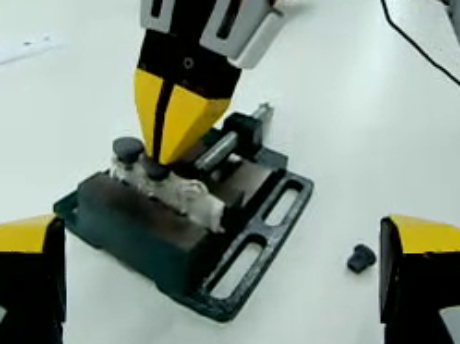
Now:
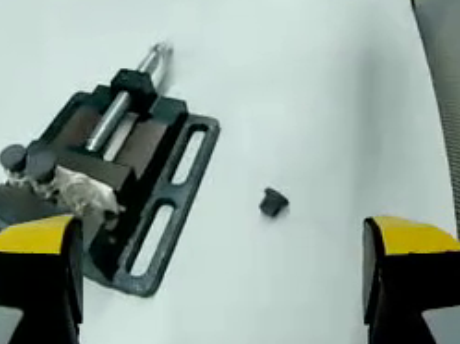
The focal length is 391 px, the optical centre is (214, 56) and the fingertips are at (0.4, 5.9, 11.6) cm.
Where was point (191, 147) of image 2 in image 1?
[285, 199]
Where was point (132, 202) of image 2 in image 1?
[230, 227]
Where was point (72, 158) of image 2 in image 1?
[183, 170]
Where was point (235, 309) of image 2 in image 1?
out of view
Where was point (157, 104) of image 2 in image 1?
[262, 153]
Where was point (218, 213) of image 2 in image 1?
[303, 261]
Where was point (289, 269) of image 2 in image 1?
[365, 320]
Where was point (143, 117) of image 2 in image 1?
[247, 159]
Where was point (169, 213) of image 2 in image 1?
[257, 250]
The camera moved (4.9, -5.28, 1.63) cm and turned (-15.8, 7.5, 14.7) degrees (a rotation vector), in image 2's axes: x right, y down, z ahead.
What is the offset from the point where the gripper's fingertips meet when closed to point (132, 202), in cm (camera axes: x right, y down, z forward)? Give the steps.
Match in image 1: (230, 227)
Lens distortion: large, but it has little effect on this depth
With the camera's turn undone = (230, 227) rotated by (15.8, -7.5, -14.7) degrees = (206, 108)
Disparity in y = 108 − 202 = -94 px
Pixels from centre = 108 − 56 = 52 px
Depth = (focal length × move down − pixels from centre × move ahead) ÷ disparity = (391 × (-5.28) − 52 × 1.63) ÷ (-94) = (-2064.48 − 84.76) ÷ (-94) = -2149.24 ÷ (-94) = 22.9 cm
Right of the camera ≈ -5.2 cm
Down from the camera ≈ 9.1 cm
From the fingertips = (right, down, depth) − fingertips = (-5.2, 9.1, 22.9) − (0.4, 5.9, 11.6) = (-5.6, 3.2, 11.3) cm
Between the fingers? no
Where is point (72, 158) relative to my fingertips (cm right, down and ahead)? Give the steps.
Match in image 1: (183, 170)
Lens distortion: large, but it has little effect on this depth
With the camera's turn undone = (183, 170) rotated by (15.8, -7.5, -14.7) degrees = (149, 71)
Disparity in y = 71 − 158 = -87 px
Pixels from centre = 71 − 56 = 15 px
Depth = (focal length × move down − pixels from centre × move ahead) ÷ disparity = (391 × (-5.28) − 15 × 1.63) ÷ (-87) = (-2064.48 − 24.45) ÷ (-87) = -2088.93 ÷ (-87) = 24.0 cm
Right of the camera ≈ -9.3 cm
Down from the camera ≈ 6.7 cm
From the fingertips = (right, down, depth) − fingertips = (-9.3, 6.7, 24.0) − (0.4, 5.9, 11.6) = (-9.7, 0.8, 12.4) cm
Between the fingers? no
